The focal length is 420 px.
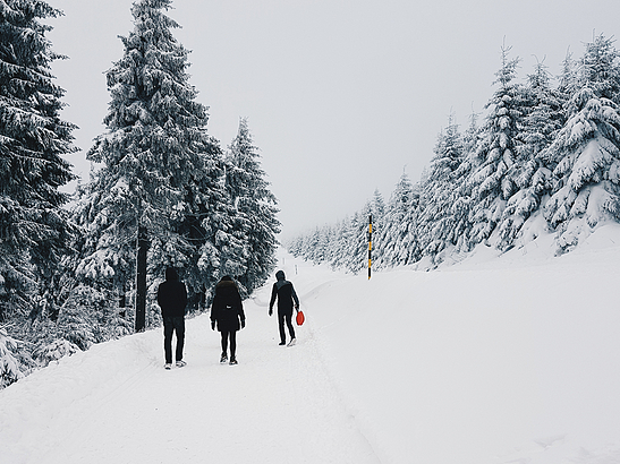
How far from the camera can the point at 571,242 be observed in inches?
755

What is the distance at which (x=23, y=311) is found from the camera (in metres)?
12.4

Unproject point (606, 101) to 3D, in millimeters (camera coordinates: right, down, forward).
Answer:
(13339, -5776, 20035)

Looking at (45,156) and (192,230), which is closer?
(45,156)

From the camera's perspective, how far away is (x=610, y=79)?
2122 centimetres

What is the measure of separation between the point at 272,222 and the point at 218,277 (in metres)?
13.8

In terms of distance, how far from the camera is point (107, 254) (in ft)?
58.0

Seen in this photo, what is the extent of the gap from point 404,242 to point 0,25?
34496 mm

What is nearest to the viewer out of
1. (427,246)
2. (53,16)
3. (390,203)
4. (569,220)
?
(53,16)

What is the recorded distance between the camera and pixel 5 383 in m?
7.78

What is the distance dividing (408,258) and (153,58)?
28548 millimetres

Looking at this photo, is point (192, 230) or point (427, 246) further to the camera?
point (427, 246)

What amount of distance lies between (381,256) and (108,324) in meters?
33.3

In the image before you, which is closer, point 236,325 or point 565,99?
point 236,325

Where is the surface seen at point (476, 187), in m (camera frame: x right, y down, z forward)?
(9.89, -2.54, 25.82)

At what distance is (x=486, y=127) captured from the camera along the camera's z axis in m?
25.8

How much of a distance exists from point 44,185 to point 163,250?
7909 mm

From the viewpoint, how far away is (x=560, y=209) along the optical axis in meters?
20.1

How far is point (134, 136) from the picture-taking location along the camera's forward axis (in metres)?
15.4

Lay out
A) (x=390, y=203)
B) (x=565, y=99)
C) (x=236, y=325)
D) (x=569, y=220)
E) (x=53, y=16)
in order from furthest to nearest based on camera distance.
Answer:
(x=390, y=203)
(x=565, y=99)
(x=569, y=220)
(x=53, y=16)
(x=236, y=325)

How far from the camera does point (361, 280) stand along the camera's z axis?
1812 centimetres

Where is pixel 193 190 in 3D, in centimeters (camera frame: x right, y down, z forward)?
(-589, -199, 2138)

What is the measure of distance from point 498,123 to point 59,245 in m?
23.1
